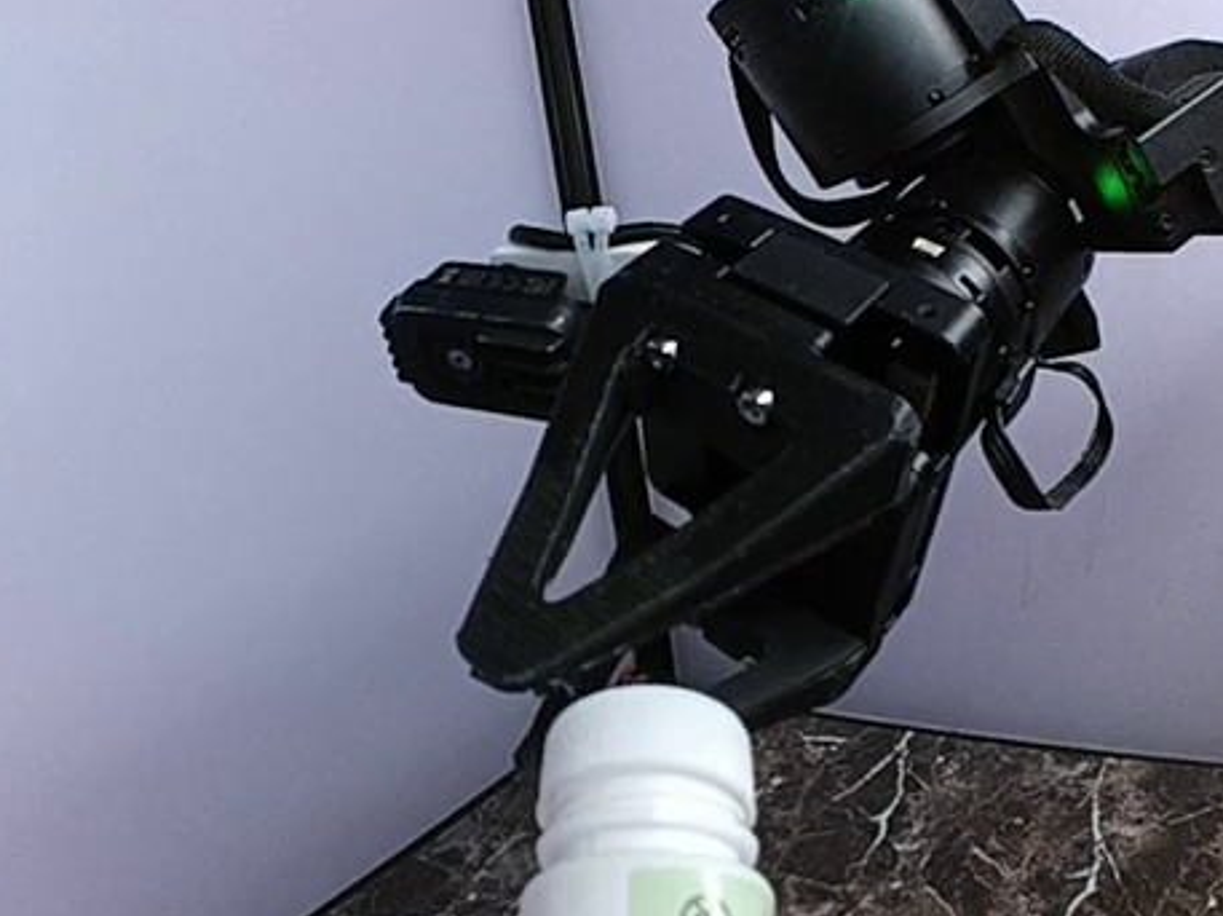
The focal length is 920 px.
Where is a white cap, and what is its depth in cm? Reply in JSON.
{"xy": [632, 727], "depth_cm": 10.2}
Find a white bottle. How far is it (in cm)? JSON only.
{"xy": [648, 906], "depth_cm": 8.4}
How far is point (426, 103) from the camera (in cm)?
73.6
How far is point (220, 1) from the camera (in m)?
0.566
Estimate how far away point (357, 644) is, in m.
0.698
